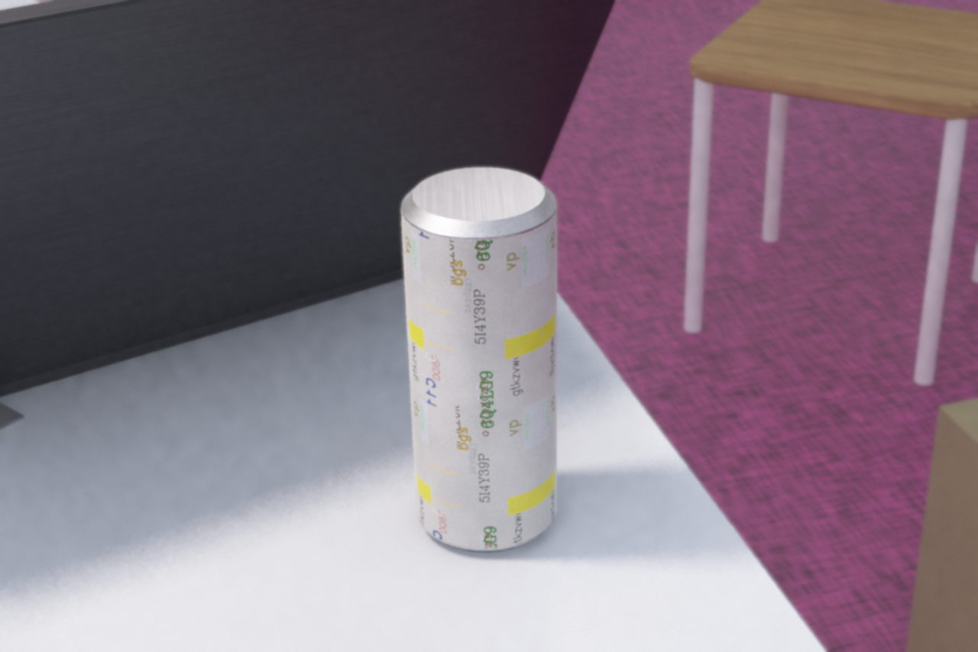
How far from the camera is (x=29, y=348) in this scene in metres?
0.668

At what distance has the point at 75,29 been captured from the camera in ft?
1.736

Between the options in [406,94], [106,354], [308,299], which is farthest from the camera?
[308,299]

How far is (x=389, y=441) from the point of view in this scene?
65.0cm

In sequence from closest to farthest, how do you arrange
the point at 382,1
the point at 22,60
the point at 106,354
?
the point at 22,60 < the point at 382,1 < the point at 106,354

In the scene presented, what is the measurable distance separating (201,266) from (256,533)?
140 mm

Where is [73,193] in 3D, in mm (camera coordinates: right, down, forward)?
(-157, -50, 599)

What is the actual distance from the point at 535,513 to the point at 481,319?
87 mm

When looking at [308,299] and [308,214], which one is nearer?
[308,214]

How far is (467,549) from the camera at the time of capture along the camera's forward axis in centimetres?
57.8

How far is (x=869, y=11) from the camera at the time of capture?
8.453ft

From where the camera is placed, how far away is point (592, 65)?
12.278 ft

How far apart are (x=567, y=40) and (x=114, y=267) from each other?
0.701 ft

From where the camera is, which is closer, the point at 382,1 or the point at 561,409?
the point at 382,1

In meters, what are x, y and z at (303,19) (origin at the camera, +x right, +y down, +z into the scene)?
(-0.068, -0.113, 0.583)

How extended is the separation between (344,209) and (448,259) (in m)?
0.188

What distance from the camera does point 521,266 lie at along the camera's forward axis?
526mm

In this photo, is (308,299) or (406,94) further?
(308,299)

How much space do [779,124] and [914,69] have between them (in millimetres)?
463

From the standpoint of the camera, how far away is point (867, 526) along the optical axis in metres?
2.114

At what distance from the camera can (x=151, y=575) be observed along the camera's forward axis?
22.62 inches

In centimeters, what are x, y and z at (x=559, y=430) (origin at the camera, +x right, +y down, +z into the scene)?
(2.9, 4.3, 65.5)

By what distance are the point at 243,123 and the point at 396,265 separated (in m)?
0.165
